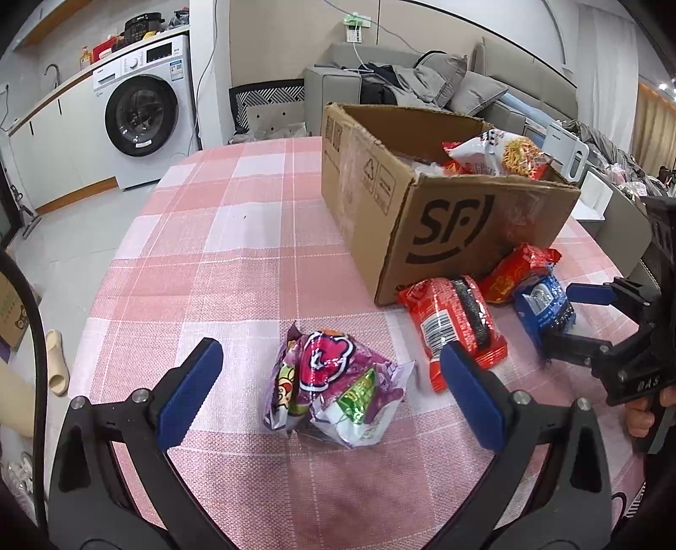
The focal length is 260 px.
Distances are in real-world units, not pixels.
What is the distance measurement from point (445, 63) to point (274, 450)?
187.6 centimetres

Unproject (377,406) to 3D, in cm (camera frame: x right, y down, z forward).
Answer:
(1.9, 5.7, 9.4)

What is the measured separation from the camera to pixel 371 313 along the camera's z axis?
7.11 inches

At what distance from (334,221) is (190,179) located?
0.237 metres

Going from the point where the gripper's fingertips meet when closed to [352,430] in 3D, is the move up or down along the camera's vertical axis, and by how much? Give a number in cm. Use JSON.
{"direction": "down", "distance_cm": 2.3}

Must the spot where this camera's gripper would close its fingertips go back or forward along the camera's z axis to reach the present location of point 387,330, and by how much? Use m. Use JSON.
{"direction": "forward", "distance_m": 0.040}

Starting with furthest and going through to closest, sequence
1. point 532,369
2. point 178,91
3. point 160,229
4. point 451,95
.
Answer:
point 451,95 → point 178,91 → point 160,229 → point 532,369

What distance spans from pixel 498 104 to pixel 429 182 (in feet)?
6.351

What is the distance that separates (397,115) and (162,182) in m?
0.341

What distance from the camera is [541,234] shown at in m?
0.161

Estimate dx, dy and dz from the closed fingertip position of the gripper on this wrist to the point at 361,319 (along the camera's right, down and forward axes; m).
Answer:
(0.022, 0.003, 0.046)

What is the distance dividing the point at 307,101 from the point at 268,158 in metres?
1.322

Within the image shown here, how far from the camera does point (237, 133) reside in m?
1.621

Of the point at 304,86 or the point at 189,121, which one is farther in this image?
the point at 304,86

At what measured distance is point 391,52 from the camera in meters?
1.370

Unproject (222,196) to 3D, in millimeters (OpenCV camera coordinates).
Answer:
(-130, -83, 286)

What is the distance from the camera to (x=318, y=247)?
227 mm

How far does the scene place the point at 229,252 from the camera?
21.9 cm

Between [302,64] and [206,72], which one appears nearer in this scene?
[206,72]

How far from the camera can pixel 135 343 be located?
147mm

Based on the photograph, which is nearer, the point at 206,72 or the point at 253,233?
the point at 253,233

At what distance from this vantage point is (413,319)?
171 millimetres

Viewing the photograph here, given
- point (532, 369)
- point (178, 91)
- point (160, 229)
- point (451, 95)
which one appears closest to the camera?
point (532, 369)

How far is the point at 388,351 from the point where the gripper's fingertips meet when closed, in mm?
51

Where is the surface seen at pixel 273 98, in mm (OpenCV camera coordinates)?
(-417, -1222, 1595)

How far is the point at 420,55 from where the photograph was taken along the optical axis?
139.3 centimetres

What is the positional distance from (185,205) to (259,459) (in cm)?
27.8
